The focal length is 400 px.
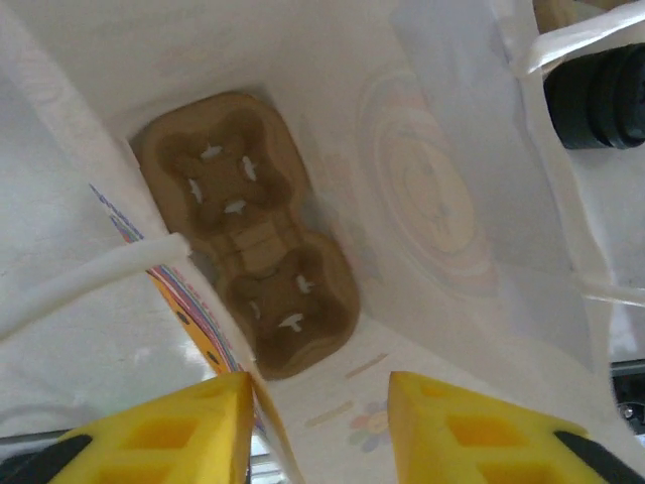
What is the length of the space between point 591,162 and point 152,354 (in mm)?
475

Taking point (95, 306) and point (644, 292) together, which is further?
point (644, 292)

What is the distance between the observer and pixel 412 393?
0.077 meters

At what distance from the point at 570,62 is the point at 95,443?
0.474m

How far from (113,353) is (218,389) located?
0.971 ft

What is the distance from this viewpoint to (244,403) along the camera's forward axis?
83 mm

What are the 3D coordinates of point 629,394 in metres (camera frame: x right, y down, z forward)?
(0.359, 0.174, 0.450)

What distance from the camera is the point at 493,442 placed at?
0.069m

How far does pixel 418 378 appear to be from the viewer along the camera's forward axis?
84 mm

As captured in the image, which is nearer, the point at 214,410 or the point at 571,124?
the point at 214,410

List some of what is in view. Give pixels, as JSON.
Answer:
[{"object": "brown cup carrier", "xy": [247, 227]}]

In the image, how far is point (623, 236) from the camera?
0.436m

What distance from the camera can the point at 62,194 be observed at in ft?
1.009

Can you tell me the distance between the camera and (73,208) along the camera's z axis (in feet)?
1.018

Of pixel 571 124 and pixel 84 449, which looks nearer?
pixel 84 449

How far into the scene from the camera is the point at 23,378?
31.4 cm

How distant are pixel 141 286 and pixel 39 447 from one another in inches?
6.09

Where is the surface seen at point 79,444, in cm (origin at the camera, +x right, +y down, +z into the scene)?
(-3.7, 3.1, 6.1)
